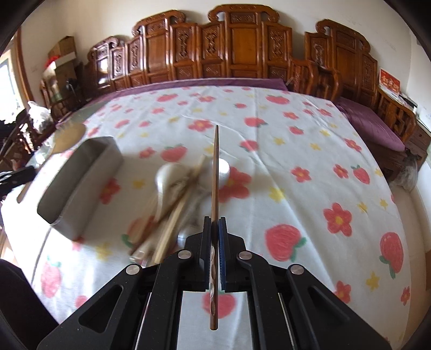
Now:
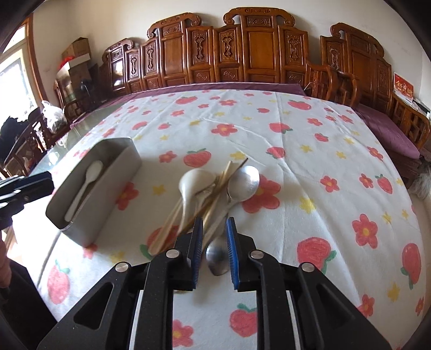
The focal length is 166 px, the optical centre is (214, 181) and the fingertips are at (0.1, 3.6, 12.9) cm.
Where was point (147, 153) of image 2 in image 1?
[128, 150]
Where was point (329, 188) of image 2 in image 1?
[300, 179]
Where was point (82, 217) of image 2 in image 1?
[70, 212]
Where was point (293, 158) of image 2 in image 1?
[265, 151]
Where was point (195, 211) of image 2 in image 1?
[169, 202]
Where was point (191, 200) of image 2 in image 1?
[166, 192]
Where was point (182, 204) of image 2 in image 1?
[157, 195]
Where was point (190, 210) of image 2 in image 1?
[165, 202]
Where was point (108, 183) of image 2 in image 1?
[93, 179]
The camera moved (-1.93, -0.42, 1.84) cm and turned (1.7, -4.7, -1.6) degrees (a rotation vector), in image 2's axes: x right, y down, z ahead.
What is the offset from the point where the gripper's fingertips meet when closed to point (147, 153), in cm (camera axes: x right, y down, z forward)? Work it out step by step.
Same point in image 1: (128, 150)
Lens distortion: too large to triangulate
Estimated depth ≈ 32.4 cm
Right of the camera ≈ -14.0 cm
Down from the camera ≈ -5.9 cm
Offset = (right, down, depth) - fingertips = (-14.0, -5.9, 32.4) - (0.1, 3.6, 12.9) = (-14.1, -9.5, 19.5) cm
Would the fingertips close on that exact spot? no
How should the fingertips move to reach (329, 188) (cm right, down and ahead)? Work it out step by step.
Same point in image 1: (300, 179)
Lens distortion: too large to triangulate
Estimated depth ≈ 21.1 cm
Right of the camera ≈ 17.7 cm
Down from the camera ≈ 1.1 cm
Offset = (right, down, depth) - fingertips = (17.7, 1.1, 21.1) - (0.1, 3.6, 12.9) = (17.6, -2.5, 8.2) cm
Would the fingertips close on that exact spot? no
